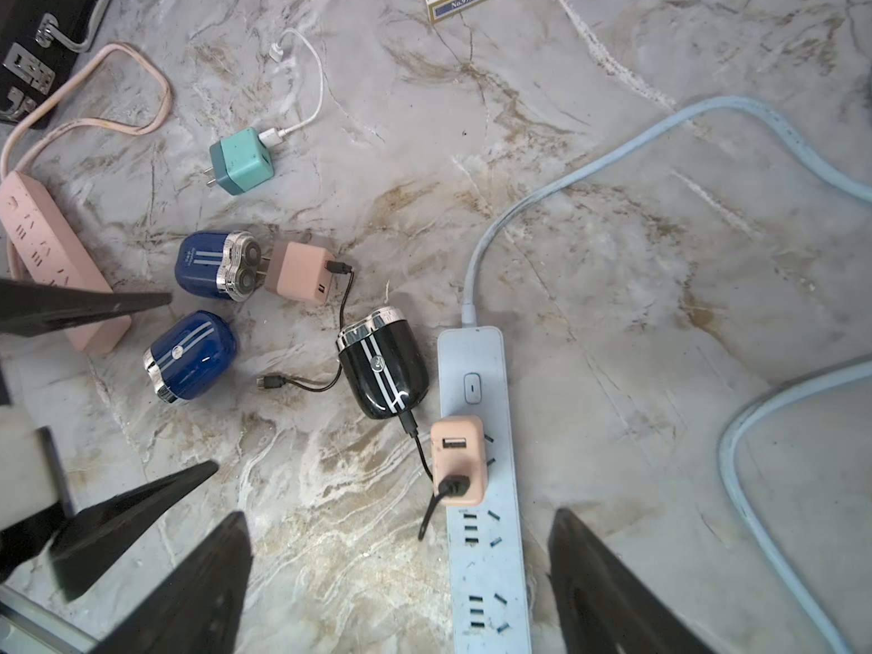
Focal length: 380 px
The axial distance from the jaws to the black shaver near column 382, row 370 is 0.15m.
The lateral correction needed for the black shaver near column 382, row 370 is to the left.
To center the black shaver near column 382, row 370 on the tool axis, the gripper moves 0.01m left and 0.06m down.
